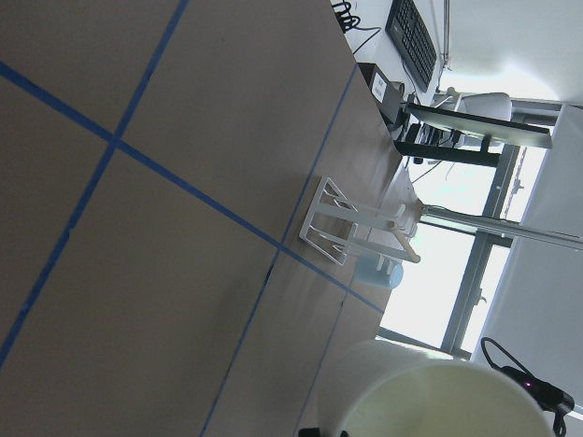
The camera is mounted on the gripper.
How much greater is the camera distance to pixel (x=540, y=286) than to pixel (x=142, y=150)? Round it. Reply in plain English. In this image, pixel (x=540, y=286) is behind pixel (x=142, y=150) by roughly 191 centimeters.
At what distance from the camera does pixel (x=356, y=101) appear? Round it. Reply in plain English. The camera sees pixel (x=356, y=101) at a depth of 90 centimeters.
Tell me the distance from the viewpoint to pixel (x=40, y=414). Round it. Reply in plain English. The distance between the lens and pixel (x=40, y=414) is 45 centimeters.
